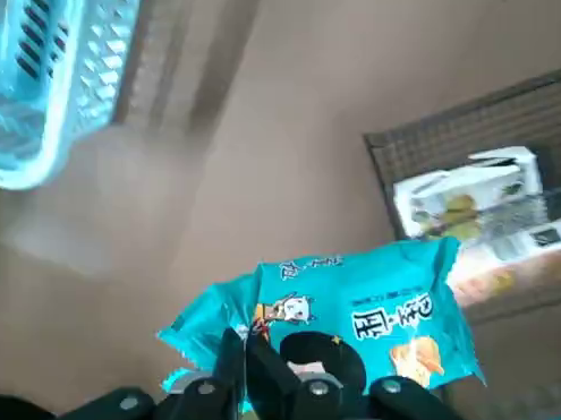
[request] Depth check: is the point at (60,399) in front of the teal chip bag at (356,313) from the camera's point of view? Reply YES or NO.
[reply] NO.
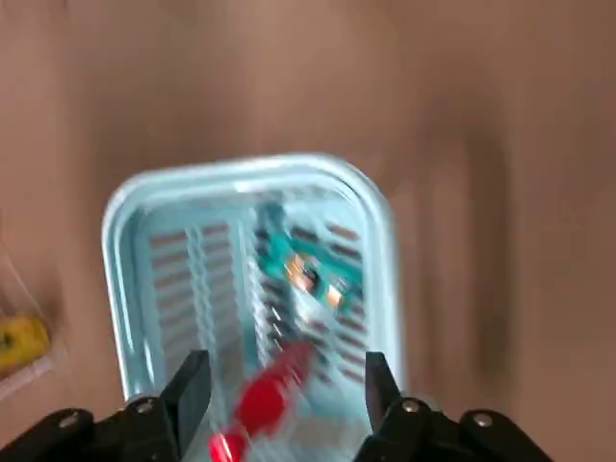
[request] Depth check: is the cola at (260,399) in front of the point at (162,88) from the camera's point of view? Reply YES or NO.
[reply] YES.
